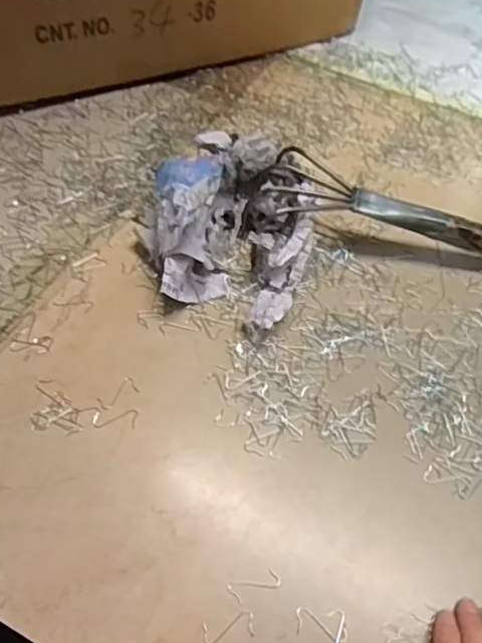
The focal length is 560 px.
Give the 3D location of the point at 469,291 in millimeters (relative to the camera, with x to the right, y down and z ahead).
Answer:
(214, -21, 552)

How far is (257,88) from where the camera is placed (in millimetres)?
756

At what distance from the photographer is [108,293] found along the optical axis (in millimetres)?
526

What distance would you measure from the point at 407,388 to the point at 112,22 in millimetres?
504

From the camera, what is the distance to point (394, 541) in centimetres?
38.2

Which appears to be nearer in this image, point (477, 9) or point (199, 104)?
point (199, 104)

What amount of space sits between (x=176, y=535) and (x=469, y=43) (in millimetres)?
769

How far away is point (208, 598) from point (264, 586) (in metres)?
0.04

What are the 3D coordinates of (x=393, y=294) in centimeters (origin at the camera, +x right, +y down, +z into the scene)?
(14.0, -1.8, 54.2)

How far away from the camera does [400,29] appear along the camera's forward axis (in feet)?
2.83

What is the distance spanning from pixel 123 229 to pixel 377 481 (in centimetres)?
34.6

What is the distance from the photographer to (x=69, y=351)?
478mm

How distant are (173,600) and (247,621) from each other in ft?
0.17

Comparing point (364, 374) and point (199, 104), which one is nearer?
point (364, 374)

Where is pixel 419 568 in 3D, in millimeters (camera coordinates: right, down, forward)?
(126, 174, 368)

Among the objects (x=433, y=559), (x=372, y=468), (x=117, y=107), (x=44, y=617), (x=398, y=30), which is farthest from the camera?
(x=398, y=30)

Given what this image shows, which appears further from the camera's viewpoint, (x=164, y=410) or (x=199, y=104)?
(x=199, y=104)

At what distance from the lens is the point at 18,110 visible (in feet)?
2.32

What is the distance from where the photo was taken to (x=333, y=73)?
788 millimetres

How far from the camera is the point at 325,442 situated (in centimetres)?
43.3

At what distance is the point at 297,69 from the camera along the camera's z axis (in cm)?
79.1

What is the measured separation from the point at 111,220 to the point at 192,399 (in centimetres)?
23.3

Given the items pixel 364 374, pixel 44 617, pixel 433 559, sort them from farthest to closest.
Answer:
pixel 364 374 > pixel 433 559 > pixel 44 617
